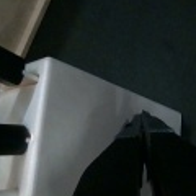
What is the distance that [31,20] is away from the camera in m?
0.284

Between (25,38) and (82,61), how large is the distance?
6.3 centimetres

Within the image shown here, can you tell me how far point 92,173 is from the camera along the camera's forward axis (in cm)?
8.8

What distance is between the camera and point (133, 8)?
0.269m

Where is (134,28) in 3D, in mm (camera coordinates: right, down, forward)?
(38, -54, 264)

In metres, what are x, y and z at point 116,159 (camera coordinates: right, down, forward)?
(0.007, 0.017, 0.095)

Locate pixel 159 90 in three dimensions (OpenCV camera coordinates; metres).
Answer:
(0.060, -0.005, 0.245)

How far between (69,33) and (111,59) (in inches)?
2.18

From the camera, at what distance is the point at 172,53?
0.814 ft

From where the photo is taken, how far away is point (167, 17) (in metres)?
0.257

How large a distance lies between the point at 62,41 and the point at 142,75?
0.310ft

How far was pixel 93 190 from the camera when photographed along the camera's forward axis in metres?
0.080

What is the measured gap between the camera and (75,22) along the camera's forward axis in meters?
0.287

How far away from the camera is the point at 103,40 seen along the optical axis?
273 millimetres

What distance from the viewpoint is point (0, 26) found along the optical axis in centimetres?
25.6

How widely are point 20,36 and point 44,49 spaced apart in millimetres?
27

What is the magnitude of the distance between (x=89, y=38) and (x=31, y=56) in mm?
67
